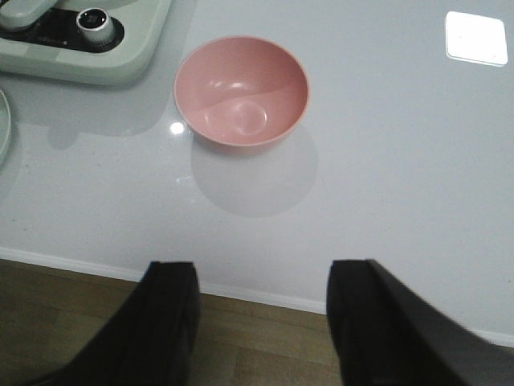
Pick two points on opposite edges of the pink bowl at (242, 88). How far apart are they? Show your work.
Physical span ≈ 13.4 cm
Edges: (174, 91), (308, 91)
Span in pixels = 308 - 174 = 134 px
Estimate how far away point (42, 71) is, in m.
0.410
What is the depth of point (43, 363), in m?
1.033
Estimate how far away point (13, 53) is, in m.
0.393
